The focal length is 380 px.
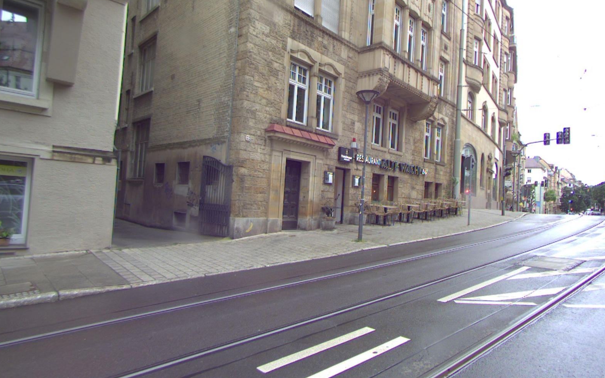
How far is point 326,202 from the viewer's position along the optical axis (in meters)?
13.8

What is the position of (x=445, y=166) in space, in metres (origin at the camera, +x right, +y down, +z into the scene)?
(8.33, -1.25, 22.05)

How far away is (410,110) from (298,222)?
8.82 meters

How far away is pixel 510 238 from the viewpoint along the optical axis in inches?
456

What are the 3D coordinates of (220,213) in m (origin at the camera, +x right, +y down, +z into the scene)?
(-2.36, 0.68, 10.91)

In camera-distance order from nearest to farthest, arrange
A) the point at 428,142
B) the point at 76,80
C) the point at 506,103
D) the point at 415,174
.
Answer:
1. the point at 76,80
2. the point at 415,174
3. the point at 428,142
4. the point at 506,103

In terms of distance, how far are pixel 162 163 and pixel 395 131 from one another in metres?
10.5

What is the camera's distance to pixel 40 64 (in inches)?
295

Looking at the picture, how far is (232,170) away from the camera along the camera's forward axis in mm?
10721

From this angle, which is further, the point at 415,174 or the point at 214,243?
the point at 415,174

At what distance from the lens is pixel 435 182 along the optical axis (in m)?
21.6

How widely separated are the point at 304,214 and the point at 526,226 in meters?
8.93

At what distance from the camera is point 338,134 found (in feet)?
46.4

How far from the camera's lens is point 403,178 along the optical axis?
18.1m

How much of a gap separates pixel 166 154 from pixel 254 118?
15.2 feet

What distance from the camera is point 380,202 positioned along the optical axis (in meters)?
14.6

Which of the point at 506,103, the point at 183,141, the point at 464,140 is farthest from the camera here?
the point at 506,103

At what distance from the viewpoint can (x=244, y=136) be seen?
1083 cm

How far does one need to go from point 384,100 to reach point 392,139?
6.45 feet

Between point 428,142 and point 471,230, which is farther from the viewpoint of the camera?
point 428,142

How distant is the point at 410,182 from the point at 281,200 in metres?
8.67

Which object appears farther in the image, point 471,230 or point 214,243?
point 471,230

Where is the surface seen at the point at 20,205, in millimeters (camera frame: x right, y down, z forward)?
(-5690, 328, 7599)
